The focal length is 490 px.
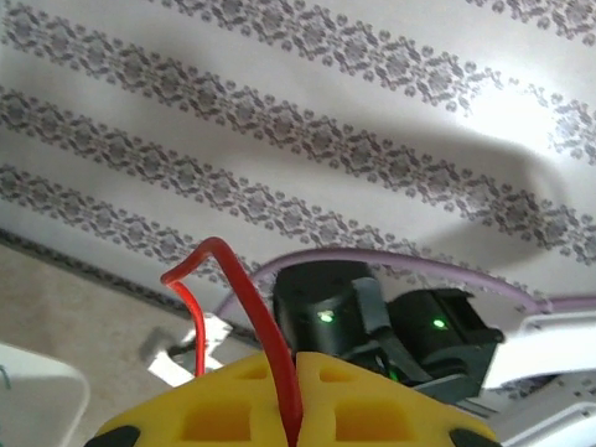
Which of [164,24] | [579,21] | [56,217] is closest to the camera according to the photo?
[579,21]

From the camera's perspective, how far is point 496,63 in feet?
2.037

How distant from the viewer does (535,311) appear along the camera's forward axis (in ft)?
1.290

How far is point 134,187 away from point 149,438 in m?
0.766

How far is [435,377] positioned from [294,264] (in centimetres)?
12.4

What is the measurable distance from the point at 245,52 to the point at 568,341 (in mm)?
517

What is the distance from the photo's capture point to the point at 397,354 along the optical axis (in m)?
0.340

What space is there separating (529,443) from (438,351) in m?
0.199

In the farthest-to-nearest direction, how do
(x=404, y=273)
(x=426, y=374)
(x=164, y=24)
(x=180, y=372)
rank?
(x=404, y=273) > (x=164, y=24) > (x=426, y=374) > (x=180, y=372)

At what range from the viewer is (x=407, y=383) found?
338 mm

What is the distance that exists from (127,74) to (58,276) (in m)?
0.338

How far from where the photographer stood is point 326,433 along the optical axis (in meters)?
0.068

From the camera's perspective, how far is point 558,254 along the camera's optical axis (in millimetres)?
713

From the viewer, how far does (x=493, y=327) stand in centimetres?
37.3

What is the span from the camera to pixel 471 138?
665 mm

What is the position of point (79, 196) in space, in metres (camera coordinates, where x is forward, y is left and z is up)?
(0.808, 0.366, 0.046)

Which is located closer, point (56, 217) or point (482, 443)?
point (482, 443)

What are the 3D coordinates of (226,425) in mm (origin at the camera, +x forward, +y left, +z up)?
(75, 11, -30)

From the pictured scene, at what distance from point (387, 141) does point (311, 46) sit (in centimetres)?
16.8

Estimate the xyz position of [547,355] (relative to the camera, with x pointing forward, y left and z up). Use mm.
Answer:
(387, -194, -103)

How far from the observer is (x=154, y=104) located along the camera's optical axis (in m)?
0.720

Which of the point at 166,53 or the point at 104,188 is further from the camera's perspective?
the point at 104,188
